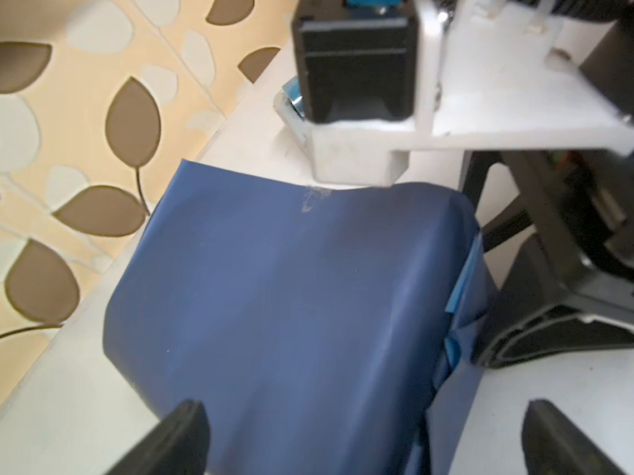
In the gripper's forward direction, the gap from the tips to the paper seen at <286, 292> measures 85 millimetres.
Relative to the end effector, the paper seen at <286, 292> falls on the left.
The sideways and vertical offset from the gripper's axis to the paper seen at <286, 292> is 38 millimetres to the left and 28 millimetres down.
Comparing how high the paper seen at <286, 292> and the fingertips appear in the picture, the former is higher.
